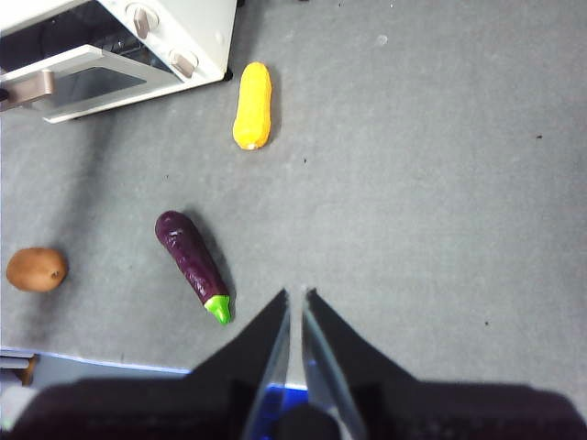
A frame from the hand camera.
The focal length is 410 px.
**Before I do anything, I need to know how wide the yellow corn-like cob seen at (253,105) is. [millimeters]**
42 millimeters.

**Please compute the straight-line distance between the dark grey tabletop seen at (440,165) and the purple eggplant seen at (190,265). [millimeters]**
302 millimeters.

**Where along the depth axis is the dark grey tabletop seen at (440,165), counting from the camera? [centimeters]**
43.6 centimeters.

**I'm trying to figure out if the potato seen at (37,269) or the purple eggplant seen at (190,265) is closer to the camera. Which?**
The purple eggplant.

